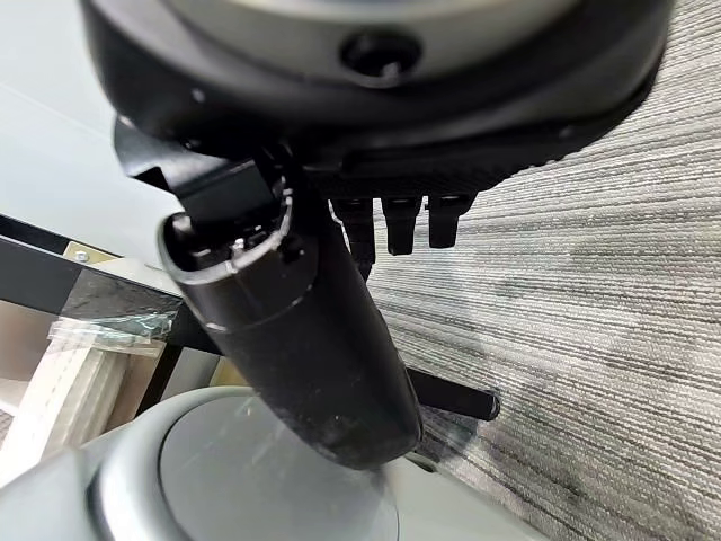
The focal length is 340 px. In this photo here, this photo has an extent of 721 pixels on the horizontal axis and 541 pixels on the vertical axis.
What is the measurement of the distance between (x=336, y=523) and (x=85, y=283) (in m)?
0.174

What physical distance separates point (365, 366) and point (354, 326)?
0.033 ft

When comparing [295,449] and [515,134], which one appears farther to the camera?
[295,449]

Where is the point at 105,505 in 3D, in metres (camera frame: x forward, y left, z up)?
(0.061, 0.045, -0.040)

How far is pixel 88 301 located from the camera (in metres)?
0.172

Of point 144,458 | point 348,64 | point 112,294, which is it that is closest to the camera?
point 348,64

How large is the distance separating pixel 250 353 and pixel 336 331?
0.016 metres

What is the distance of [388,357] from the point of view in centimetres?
7.5

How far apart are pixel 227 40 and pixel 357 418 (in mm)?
71

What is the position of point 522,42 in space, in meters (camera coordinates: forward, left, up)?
(0.040, -0.019, 0.028)

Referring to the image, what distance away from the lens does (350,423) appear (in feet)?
0.250

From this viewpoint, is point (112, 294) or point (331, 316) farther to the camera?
point (112, 294)

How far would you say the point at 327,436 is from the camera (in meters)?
0.077

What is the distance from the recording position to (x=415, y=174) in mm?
61

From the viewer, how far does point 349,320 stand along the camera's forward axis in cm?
6.5

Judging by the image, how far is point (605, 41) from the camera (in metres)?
0.039

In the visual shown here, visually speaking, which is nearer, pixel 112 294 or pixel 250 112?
pixel 250 112

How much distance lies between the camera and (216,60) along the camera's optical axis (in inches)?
1.64

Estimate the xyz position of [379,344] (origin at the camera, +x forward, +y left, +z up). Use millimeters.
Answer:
(72, -4, -13)

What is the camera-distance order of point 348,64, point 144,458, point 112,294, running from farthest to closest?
1. point 112,294
2. point 144,458
3. point 348,64

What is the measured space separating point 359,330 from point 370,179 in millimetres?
29

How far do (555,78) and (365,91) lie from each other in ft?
0.080

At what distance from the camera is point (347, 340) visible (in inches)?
2.58
